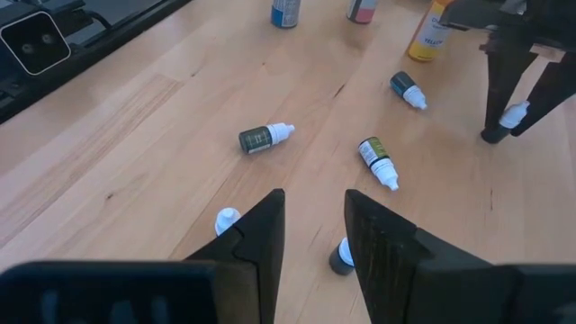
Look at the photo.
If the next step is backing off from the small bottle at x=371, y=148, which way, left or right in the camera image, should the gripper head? Left
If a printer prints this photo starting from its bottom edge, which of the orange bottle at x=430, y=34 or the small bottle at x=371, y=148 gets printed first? The small bottle
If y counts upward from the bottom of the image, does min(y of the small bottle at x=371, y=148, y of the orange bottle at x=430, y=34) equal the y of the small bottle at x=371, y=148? Yes
